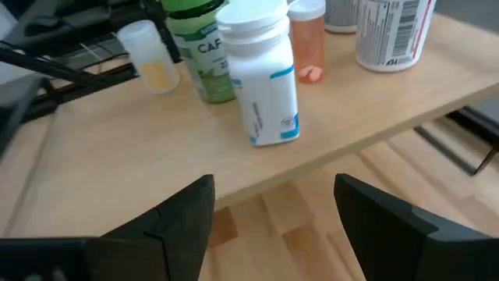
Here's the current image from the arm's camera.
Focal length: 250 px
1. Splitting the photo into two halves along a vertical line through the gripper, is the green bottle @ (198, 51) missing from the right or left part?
Right
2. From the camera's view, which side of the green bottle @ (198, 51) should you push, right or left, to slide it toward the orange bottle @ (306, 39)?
Left
